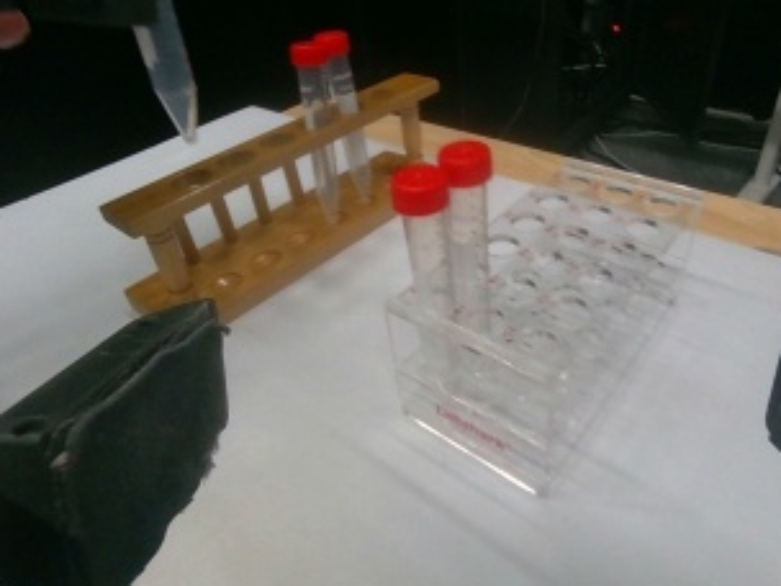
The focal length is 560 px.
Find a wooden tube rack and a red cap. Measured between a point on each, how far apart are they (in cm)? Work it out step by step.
Wooden tube rack: at (237, 271), depth ≈ 35.7 cm
Red cap: at (417, 181), depth ≈ 19.6 cm
Offset across the image ≈ 12.4 cm
Depth offset = 35.7 - 19.6 = 16.1 cm
Distance = sqrt(offset across the image^2 + depth offset^2) = sqrt(12.4^2 + 16.1^2) = 20.3 cm
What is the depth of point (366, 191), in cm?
41.2
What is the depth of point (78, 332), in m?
0.34
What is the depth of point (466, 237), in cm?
22.8
